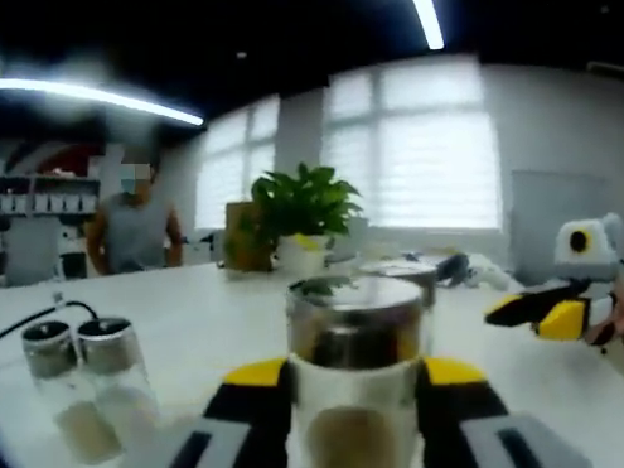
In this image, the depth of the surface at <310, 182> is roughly 0.9 metres.
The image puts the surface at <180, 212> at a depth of 4.4 metres.
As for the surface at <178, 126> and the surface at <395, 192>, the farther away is the surface at <178, 126>.
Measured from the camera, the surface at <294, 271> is 0.8 metres away.
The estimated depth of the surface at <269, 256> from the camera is 0.9 metres.
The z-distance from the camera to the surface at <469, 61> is 1.8 metres.
